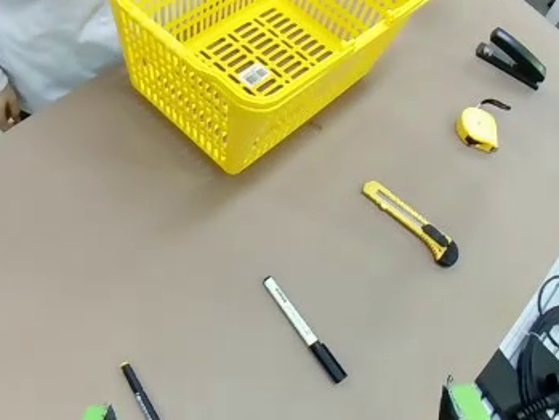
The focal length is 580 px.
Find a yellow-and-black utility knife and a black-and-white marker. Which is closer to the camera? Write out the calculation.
Yellow-and-black utility knife: pixel (412, 220), depth ≈ 69.5 cm
Black-and-white marker: pixel (305, 331), depth ≈ 61.5 cm
Compare the depths: 61.5 < 69.5
Closer to the camera: black-and-white marker
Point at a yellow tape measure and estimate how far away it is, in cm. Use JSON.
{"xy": [479, 127], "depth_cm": 76.5}
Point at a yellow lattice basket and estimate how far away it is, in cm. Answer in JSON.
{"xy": [279, 105], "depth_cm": 53.0}
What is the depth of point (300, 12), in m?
0.81
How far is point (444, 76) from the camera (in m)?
0.82
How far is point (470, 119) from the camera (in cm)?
76.4
